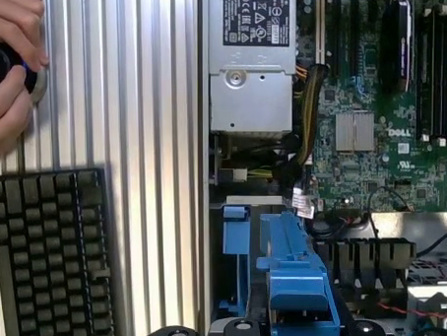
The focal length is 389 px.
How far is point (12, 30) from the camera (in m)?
0.393
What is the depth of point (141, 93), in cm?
46.2
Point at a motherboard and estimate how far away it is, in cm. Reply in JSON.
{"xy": [442, 106], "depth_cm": 44.1}
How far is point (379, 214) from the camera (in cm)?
46.8
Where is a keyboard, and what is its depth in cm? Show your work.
Position in the image: (48, 272)
Opposite edges: (1, 291), (108, 279)
Size in pixels = sqrt((108 - 1)^2 + (291 - 279)^2) = 108 px
Physical size: about 11.9 cm
Depth = focal length * physical size / size in pixels = 389 * 11.9 / 108 = 42.9 cm
